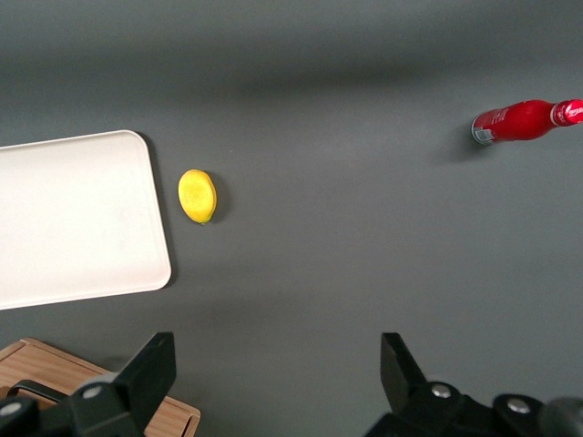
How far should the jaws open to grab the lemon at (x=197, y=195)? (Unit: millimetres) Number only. 56
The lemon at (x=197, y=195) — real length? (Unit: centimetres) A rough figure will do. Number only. 8
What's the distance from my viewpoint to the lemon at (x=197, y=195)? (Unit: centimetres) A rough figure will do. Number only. 54
